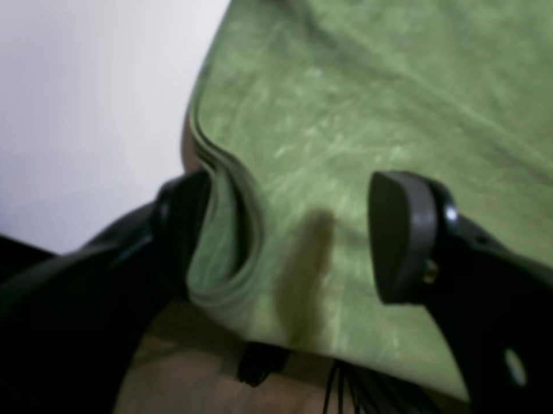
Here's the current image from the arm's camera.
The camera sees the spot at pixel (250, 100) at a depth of 14 cm.
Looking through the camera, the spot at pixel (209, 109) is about 14 cm away.
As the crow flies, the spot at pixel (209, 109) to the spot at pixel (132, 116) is 3 cm.
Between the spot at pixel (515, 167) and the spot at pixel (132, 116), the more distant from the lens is the spot at pixel (515, 167).
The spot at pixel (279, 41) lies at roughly 15 cm from the camera.
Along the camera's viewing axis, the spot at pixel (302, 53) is 15 cm out.
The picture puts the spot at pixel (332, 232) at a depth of 14 cm.
